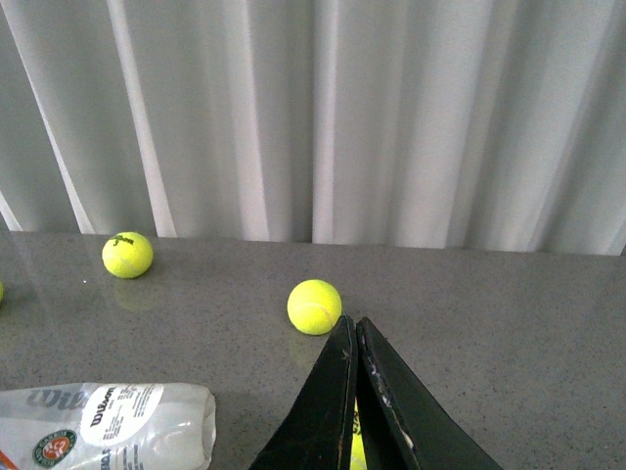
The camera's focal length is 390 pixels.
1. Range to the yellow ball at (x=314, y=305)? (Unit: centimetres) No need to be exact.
46 centimetres
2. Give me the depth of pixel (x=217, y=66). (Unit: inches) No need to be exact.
22 inches
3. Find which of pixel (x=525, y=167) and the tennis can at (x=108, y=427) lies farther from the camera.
pixel (x=525, y=167)
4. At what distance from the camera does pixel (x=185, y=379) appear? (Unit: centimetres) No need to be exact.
43 centimetres
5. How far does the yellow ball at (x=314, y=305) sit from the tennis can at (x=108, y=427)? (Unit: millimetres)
239 millimetres
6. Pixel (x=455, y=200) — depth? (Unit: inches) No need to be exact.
26 inches
